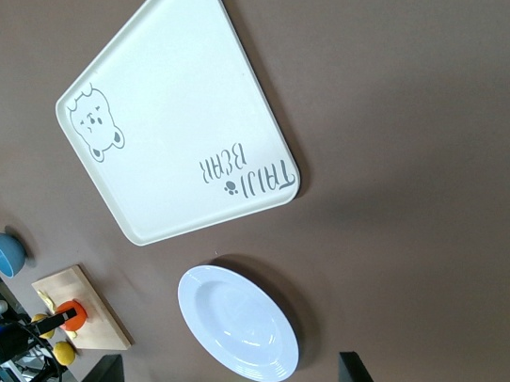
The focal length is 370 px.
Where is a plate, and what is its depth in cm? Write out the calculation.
Pixel: (231, 317)
Endpoints: (186, 272), (289, 374)
Span in pixels = sqrt((289 - 186)^2 + (374 - 272)^2) = 145 px
True span ≈ 21.4 cm
Distance from the camera = focal length * true span / span in pixels = 370 * 21.4 / 145 = 54.6 cm
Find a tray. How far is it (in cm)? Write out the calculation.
Pixel: (167, 120)
Endpoints: (123, 26), (213, 223)
Span in pixels = sqrt((213 - 123)^2 + (223 - 26)^2) = 217 px
True span ≈ 26.6 cm
Distance from the camera = focal length * true span / span in pixels = 370 * 26.6 / 217 = 45.4 cm
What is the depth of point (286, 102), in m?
0.372
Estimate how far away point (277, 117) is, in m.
0.387
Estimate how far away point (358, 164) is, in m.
0.361
